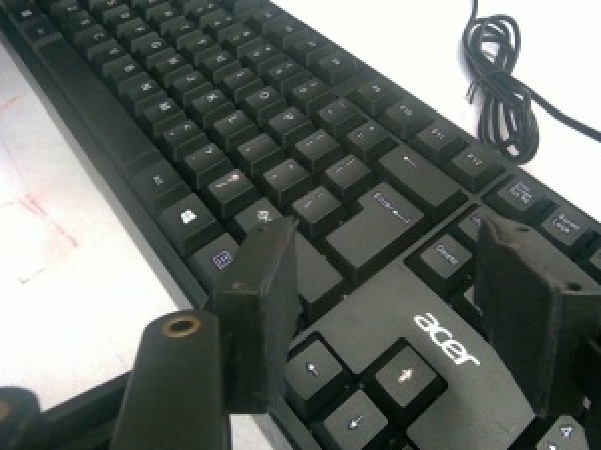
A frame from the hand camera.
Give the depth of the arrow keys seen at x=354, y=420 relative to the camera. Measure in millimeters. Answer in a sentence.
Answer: The distance from the camera to the arrow keys seen at x=354, y=420 is 117 mm.
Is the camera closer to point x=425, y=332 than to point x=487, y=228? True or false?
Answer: false
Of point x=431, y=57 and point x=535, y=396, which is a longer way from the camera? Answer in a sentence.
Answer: Between point x=535, y=396 and point x=431, y=57, the one that lies farther from the camera is point x=431, y=57.
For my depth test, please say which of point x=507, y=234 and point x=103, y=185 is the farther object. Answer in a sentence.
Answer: Between point x=507, y=234 and point x=103, y=185, the one lying at greater depth is point x=103, y=185.
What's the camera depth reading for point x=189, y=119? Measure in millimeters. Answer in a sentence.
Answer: Relative to the camera, point x=189, y=119 sits at a depth of 193 mm.
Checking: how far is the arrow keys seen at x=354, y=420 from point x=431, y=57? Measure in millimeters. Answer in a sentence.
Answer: The real-world distance between the arrow keys seen at x=354, y=420 and point x=431, y=57 is approximately 205 mm.
